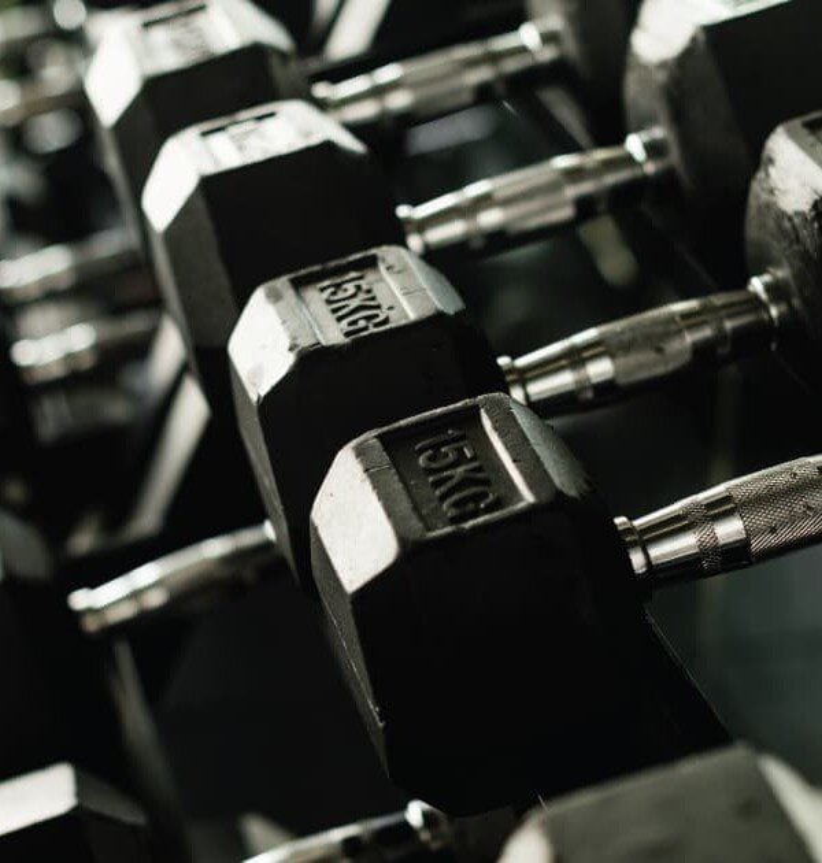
Input: how far away is the dumbbell at (439, 355) from the camera in this shot
Give it in cm. Answer in a sentence.
Output: That's 78.6 cm.
Input: Compare the depth of the hexagonal dumbbell head at (476, 604) and the metal handle shaft at (648, 348); which is closer to the camera? Tell me briefly.
Output: Should be the hexagonal dumbbell head.
Input: From this vantage point, how far off is the spot at pixel (181, 259)? Give it in cm. Answer in a sentence.
Output: I'd say 89.2 cm.
Input: Estimate the distance from the camera to the spot at pixel (793, 195). Give it in cm. Answer in a sentence.
Output: It's about 79.2 cm away.
Input: How far is the spot at pixel (233, 648) from where the picture was taken? Give it in cm. Tell me briefly.
Output: Somewhere near 106.2 cm.
Input: Range to the spot at pixel (497, 452)? Give it in cm. Answer in a sentence.
Output: It's about 72.6 cm away.
